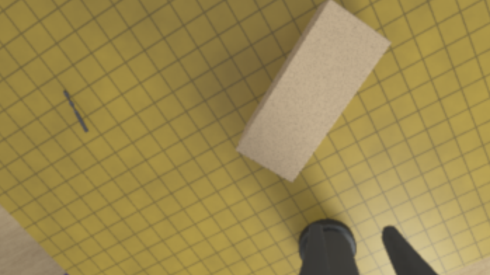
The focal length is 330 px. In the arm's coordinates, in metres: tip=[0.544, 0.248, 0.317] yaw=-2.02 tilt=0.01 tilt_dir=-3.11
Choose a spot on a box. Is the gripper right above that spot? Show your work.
Box: at (310, 90)
Spot straight below the gripper: (308, 94)
Offset right in the image ≈ 0.002 m
Offset up in the image ≈ 0.004 m
Image right, in the arm's axes = (cos(yaw), sin(yaw)) = (cos(-2.02), sin(-2.02)) = (-0.434, -0.901)
Image up, in the arm's axes = (-sin(yaw), cos(yaw)) = (0.901, -0.434)
Move = offset right · image right + offset up · image up = 0.002 · (-0.434, -0.901) + 0.004 · (0.901, -0.434) = (0.003, -0.004) m
New position = tip + move = (0.544, 0.248) + (0.003, -0.004) = (0.547, 0.244) m
Length of the move = √(0.003² + (-0.004)²) = 0.005 m
Lined up (within 0.02 m)? 0.005 < 0.02, so yes
